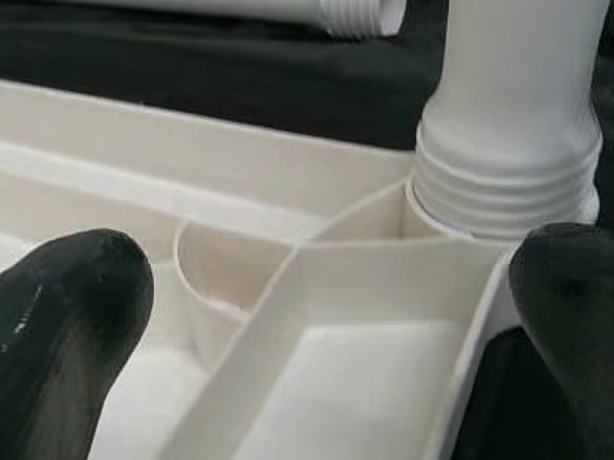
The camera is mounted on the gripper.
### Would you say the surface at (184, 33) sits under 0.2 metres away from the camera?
no

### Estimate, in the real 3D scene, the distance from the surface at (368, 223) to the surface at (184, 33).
25.8 centimetres

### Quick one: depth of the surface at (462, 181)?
18.6 centimetres

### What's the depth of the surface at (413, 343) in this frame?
18.2 centimetres

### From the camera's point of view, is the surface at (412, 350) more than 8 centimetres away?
yes

